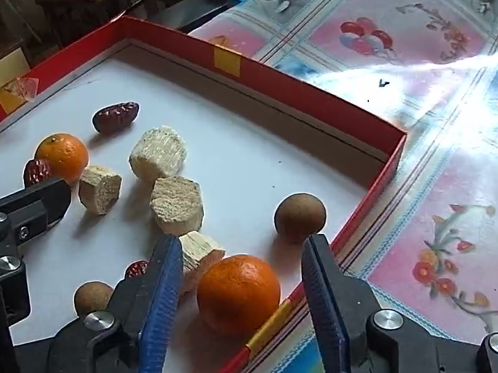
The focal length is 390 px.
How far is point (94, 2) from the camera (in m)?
1.25
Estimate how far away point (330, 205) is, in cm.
20.5
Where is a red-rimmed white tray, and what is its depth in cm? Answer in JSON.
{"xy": [266, 136], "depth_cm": 24.4}
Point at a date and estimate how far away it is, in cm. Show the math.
Pixel: (111, 119)
Edge pixels: (93, 125), (138, 112)
Size in the image = √((138 − 93)² + (125 − 112)²) = 47 px
Real size ≈ 3.2 cm
Distance = focal length × real size ÷ size in the image = 390 × 3.2 ÷ 47 = 26.6 cm
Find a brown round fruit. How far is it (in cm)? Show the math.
Pixel: (301, 214)
Edge pixels: (276, 229), (322, 203)
Size in the image = √((322 − 276)² + (229 − 203)²) = 53 px
Real size ≈ 2.6 cm
Distance = focal length × real size ÷ size in the image = 390 × 2.6 ÷ 53 = 19.1 cm
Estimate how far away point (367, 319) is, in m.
0.08
